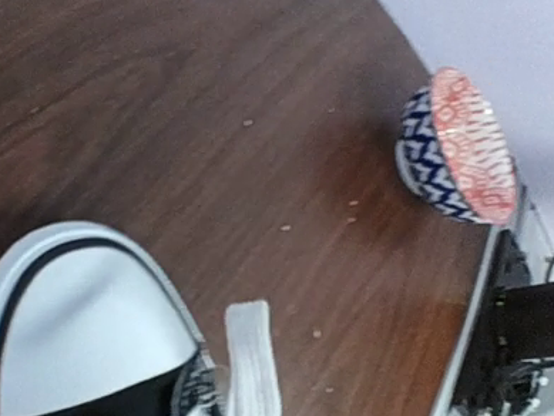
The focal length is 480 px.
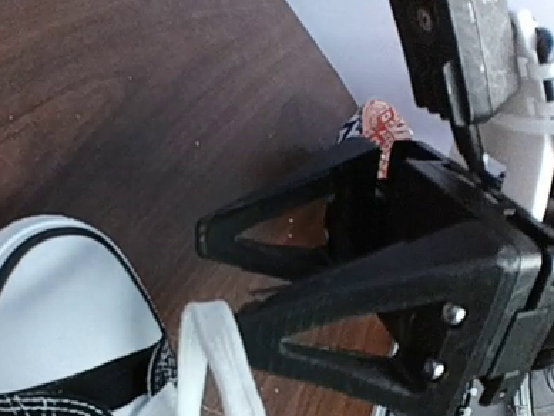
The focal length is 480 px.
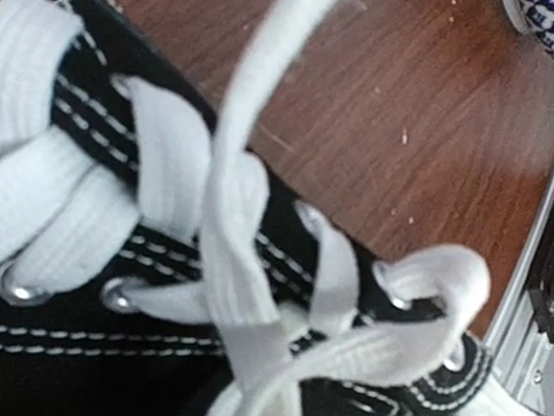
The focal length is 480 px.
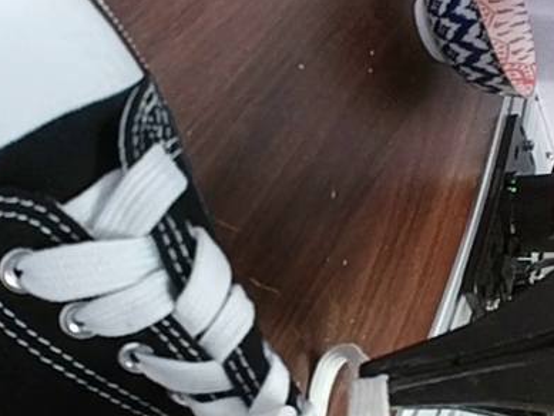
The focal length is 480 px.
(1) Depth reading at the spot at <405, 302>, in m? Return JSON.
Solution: {"value_m": 0.251}
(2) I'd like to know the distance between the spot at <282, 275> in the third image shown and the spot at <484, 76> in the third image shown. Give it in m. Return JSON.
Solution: {"value_m": 0.209}
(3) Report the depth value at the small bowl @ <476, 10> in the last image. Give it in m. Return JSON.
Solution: {"value_m": 0.229}
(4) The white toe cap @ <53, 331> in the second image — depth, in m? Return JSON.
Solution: {"value_m": 0.134}
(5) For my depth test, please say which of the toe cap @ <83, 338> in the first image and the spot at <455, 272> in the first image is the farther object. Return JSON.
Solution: {"value": "spot at <455, 272> in the first image"}
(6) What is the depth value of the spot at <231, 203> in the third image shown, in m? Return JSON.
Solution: {"value_m": 0.063}
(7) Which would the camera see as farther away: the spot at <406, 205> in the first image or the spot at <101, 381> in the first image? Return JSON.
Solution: {"value": "spot at <406, 205> in the first image"}
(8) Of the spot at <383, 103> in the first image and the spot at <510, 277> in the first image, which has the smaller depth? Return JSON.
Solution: {"value": "spot at <383, 103> in the first image"}
